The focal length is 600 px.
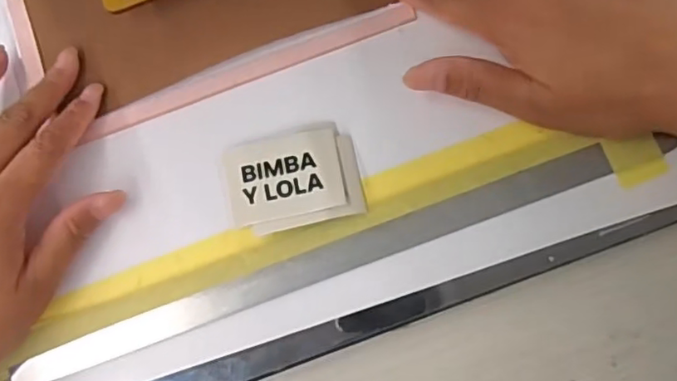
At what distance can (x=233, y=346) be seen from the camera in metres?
0.285

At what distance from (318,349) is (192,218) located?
8.9 cm

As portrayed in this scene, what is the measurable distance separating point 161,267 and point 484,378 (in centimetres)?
16.8

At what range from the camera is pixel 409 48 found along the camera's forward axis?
12.28 inches

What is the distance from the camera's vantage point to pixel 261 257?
11.45 inches

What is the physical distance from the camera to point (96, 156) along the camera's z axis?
0.303 meters

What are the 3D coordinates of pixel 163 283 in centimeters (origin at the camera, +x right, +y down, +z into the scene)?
(-8.8, 4.6, 29.2)

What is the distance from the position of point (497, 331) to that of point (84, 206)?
0.692ft

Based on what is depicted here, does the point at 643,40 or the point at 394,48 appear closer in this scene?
the point at 643,40

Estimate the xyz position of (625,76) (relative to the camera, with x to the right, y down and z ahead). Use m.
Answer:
(0.122, -0.048, 0.262)

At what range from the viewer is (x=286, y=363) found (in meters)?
0.286

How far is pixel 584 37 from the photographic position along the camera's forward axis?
264 millimetres

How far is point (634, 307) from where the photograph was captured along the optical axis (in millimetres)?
301

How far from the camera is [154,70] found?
1.030 feet

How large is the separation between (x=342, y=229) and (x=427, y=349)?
7.3cm

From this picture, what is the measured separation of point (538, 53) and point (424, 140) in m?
0.067

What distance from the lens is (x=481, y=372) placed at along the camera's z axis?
11.72 inches

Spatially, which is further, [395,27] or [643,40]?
[395,27]

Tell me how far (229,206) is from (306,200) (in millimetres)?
39

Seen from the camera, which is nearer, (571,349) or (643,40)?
(643,40)

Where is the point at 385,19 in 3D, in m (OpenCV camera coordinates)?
(0.024, -0.090, 0.315)
